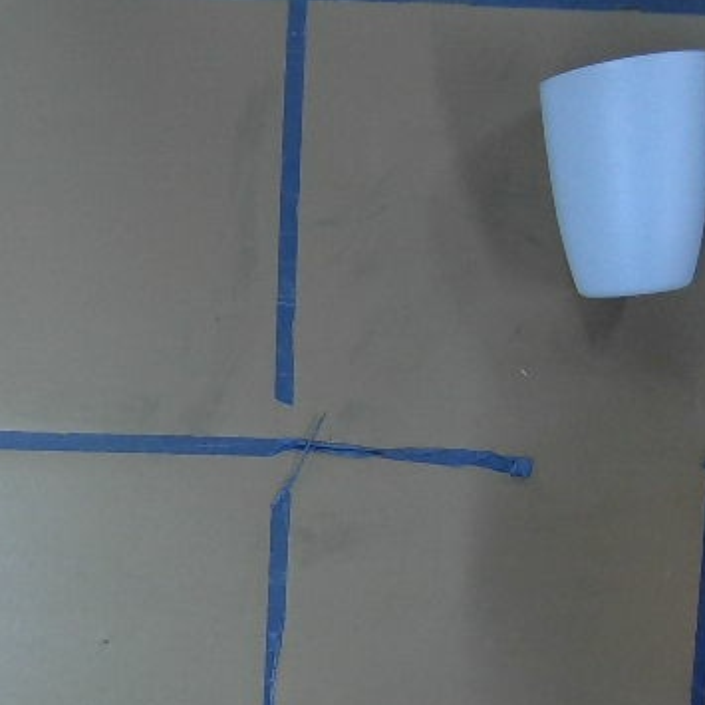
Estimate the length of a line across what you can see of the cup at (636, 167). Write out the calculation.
Physical span ≈ 10.7 cm
Opposite edges: (624, 58), (650, 293)
Span in pixels = √((650 - 624)² + (293 - 58)²) = 236 px
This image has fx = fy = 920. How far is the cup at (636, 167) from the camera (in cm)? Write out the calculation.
Distance = focal length × physical span / span in pixels = 920 × 10.7 / 236 = 41.7 cm
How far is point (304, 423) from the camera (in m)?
0.49
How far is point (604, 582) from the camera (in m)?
0.51
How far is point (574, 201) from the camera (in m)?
0.44
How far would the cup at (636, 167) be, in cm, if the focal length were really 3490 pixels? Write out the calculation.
Distance = focal length × physical span / span in pixels = 3490 × 10.7 / 236 = 158.2 cm
